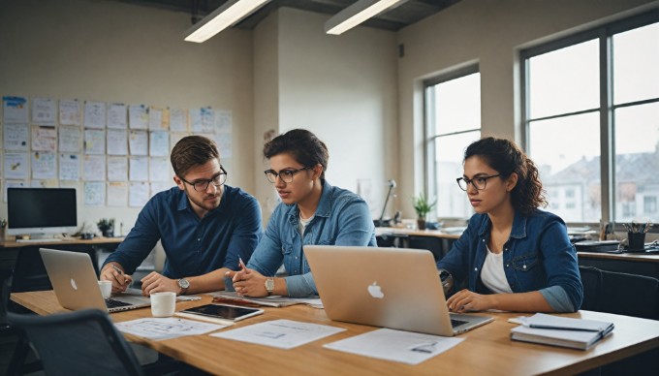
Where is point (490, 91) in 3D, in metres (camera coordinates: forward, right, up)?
(5.38, 1.50, 0.90)

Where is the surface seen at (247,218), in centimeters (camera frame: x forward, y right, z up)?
(247, -35, -13)

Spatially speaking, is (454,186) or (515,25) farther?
(454,186)

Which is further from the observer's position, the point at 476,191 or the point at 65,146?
the point at 65,146

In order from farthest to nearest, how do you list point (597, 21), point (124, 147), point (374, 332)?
point (124, 147) → point (597, 21) → point (374, 332)

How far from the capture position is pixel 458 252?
2029 millimetres

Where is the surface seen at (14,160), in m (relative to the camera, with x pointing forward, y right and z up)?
(4.98, -2.71, 0.24)

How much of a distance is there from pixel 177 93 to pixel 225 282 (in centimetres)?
395

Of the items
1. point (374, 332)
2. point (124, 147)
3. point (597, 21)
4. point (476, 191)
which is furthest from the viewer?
point (124, 147)

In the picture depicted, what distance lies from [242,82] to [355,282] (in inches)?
195

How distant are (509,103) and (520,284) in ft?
12.1

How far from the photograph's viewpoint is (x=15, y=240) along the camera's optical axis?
15.2ft

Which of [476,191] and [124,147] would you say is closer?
[476,191]

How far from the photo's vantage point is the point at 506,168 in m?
1.96

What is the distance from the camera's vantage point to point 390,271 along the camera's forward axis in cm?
133

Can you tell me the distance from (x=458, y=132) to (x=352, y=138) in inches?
43.6

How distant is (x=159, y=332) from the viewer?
1421 millimetres

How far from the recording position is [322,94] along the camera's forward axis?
5.95m

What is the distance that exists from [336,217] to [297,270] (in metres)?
0.27

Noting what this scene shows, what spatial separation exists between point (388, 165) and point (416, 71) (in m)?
1.06

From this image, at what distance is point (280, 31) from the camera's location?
18.6 ft

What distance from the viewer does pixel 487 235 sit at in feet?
6.50

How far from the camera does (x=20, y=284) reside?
3.62 m
